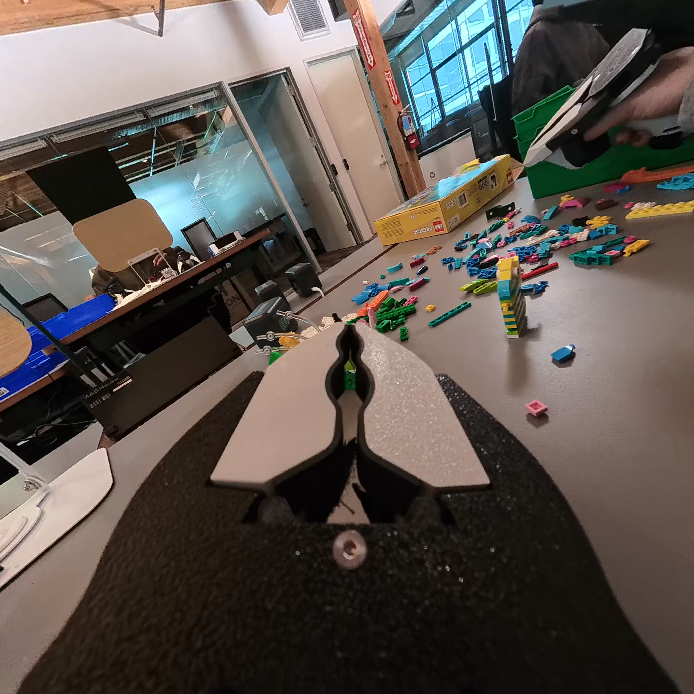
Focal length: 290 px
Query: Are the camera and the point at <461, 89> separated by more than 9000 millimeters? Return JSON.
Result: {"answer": false}
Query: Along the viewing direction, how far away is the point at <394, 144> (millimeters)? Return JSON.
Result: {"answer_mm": 3359}
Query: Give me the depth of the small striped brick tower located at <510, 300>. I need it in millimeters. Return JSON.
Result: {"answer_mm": 216}
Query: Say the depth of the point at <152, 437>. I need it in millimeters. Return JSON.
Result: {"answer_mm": 378}
